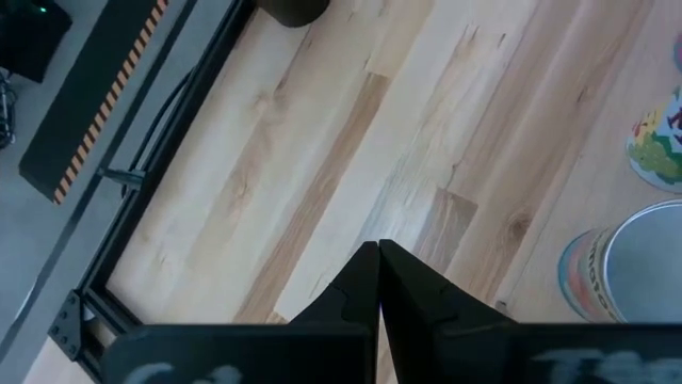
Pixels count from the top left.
The surface at <317, 108> lies at roughly 38.9 cm from the camera.
The surface at <314, 86> appears at a camera distance of 39.5 cm.
Between the surface at <173, 16> and the surface at <570, 178>, the lens is nearest to the surface at <570, 178>.
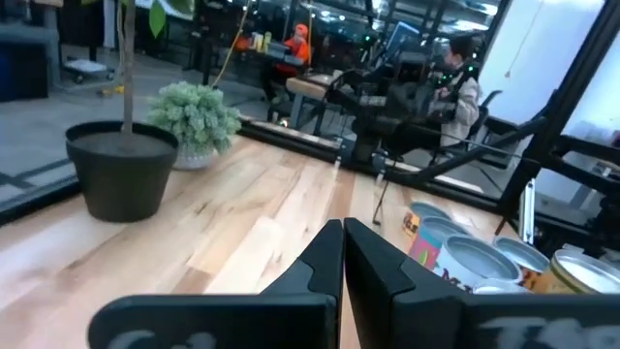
The surface at <161, 160> lies at roughly 36.6 cm from the camera.
The surface at <267, 233> appears at a camera distance of 44.5 cm.
Between the surface at <167, 265> and the surface at <81, 102>, the lens is nearest to the surface at <167, 265>.
